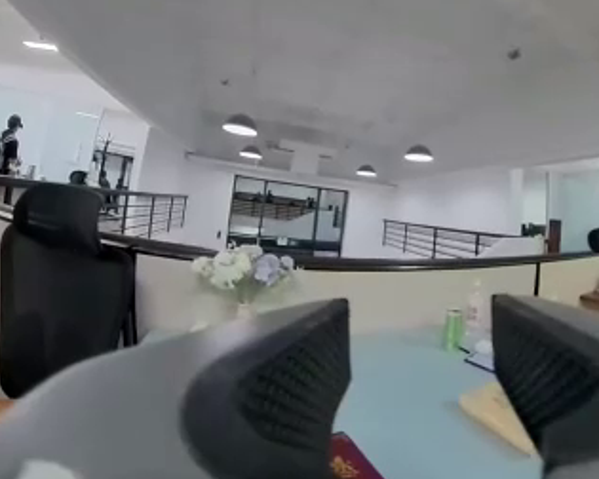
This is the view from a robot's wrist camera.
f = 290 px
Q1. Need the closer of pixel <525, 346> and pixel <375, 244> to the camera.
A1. Pixel <525, 346>.

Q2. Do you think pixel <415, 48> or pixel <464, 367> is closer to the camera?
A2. Pixel <464, 367>.

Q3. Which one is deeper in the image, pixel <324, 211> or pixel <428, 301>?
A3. Pixel <324, 211>.

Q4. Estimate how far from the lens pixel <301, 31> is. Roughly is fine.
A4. 3.1 m.

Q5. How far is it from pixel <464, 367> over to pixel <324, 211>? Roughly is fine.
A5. 7.0 m.

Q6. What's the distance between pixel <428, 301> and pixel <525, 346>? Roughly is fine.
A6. 1.2 m.

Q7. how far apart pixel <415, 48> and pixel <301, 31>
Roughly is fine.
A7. 1.5 m.

